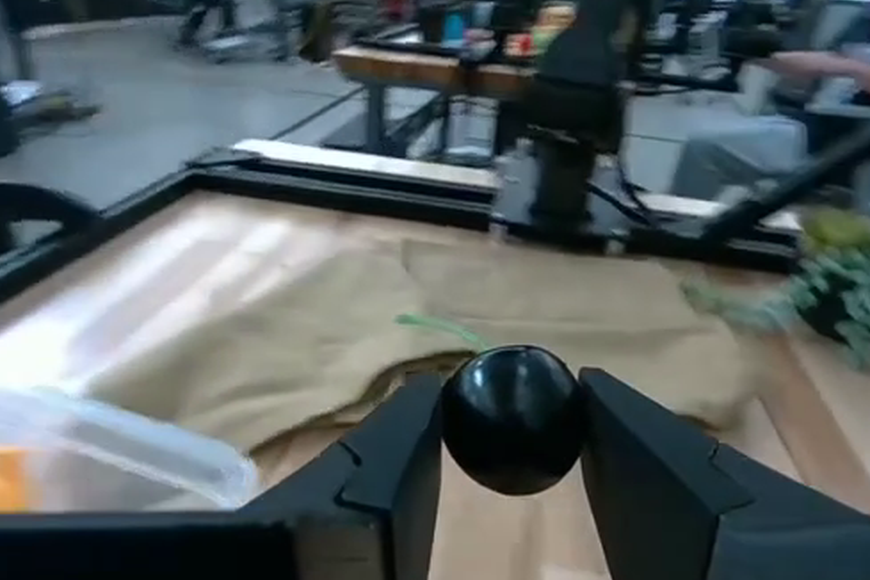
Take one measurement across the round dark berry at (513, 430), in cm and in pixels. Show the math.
Actual size ~ 2.5 cm
Opposite edges: (513, 346), (513, 495)
Size in pixels = 495 - 346 = 149 px
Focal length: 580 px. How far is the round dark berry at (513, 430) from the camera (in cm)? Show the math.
Depth = focal length * actual size / size in pixels = 580 * 2.5 / 149 = 9.7 cm
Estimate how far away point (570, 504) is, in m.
0.277
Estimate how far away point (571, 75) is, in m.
0.471
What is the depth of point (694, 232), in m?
0.532
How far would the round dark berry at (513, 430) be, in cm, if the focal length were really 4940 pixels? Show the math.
Depth = focal length * actual size / size in pixels = 4940 * 2.5 / 149 = 82.9 cm
